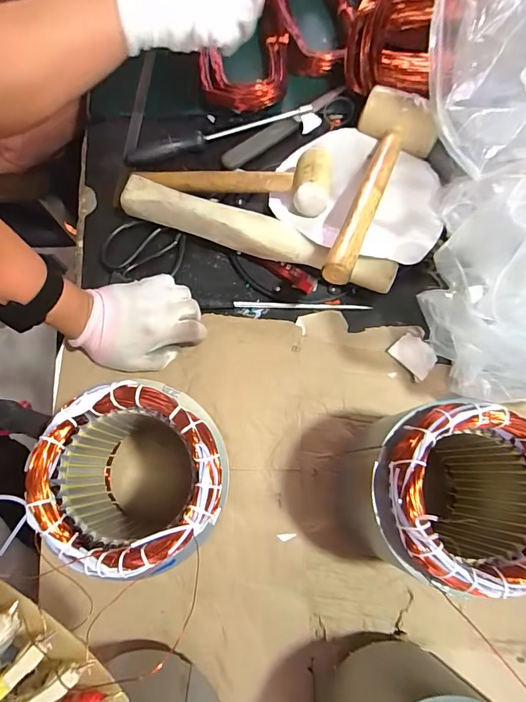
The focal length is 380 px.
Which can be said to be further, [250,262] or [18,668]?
[250,262]

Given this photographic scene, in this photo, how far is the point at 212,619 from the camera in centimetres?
36.6

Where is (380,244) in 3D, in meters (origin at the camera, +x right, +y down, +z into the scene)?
(0.139, -0.122, 0.508)

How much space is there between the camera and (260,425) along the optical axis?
44.2 centimetres

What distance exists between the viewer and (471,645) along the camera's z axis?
15.20 inches

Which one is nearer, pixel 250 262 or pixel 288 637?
pixel 288 637

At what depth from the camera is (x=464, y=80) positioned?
0.42 m

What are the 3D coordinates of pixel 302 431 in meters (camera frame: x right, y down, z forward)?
(0.043, 0.097, 0.442)

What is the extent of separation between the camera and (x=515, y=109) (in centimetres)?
40.7

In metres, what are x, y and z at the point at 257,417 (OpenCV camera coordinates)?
(-0.009, 0.082, 0.446)

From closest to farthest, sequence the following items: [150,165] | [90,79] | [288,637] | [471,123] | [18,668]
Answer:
[18,668], [288,637], [471,123], [90,79], [150,165]

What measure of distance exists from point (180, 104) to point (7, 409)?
472 millimetres

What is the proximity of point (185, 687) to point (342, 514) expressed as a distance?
22.7 cm

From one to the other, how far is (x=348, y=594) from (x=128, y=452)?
29.0cm

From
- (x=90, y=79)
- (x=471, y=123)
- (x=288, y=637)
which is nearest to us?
(x=288, y=637)

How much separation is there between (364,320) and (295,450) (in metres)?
0.19

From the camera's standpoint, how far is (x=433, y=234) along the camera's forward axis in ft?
1.70

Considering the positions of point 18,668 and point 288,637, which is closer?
point 18,668

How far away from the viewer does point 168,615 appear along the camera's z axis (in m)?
0.37

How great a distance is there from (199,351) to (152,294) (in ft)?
0.28

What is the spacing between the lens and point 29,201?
741 mm

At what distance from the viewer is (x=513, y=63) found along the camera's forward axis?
1.552 feet

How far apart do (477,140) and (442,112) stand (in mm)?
48
